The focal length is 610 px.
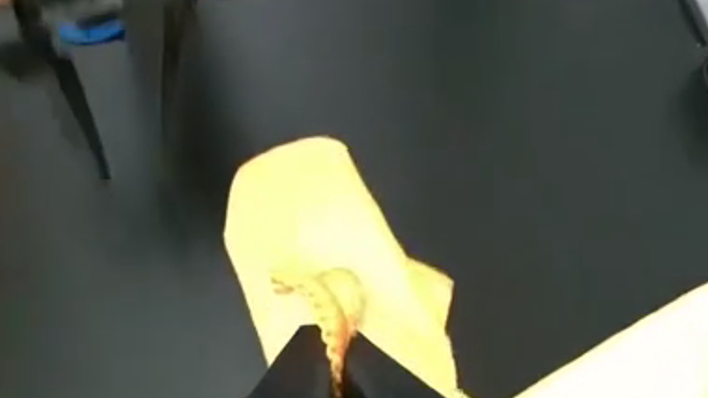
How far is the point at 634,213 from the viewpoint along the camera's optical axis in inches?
14.06

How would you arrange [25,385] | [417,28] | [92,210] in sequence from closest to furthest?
[25,385], [92,210], [417,28]

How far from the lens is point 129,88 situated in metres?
0.395

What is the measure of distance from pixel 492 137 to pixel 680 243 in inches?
4.56

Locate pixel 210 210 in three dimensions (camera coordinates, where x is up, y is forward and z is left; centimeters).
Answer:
(-0.7, 35.9, 8.7)

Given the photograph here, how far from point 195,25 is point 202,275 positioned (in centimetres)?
18.0

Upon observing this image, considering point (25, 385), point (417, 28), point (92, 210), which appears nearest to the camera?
point (25, 385)

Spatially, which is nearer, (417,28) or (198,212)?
(198,212)

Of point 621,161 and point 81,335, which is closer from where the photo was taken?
point 81,335

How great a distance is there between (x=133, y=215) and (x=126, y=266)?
32 millimetres

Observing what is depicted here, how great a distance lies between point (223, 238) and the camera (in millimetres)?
351

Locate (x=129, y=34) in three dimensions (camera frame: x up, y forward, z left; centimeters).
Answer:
(7.3, 26.5, 10.0)

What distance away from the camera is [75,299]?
335mm

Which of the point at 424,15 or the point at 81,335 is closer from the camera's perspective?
the point at 81,335

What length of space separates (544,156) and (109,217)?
262mm

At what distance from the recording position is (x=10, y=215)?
0.358 meters

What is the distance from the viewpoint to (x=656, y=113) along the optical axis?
38.3 cm

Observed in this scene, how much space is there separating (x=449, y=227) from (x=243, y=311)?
0.126 meters

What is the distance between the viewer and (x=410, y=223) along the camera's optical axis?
356 millimetres

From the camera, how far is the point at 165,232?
0.353 metres

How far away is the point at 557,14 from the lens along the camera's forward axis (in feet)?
1.357

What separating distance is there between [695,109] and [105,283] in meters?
0.360

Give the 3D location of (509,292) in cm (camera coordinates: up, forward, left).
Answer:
(-5.1, 33.9, -8.3)
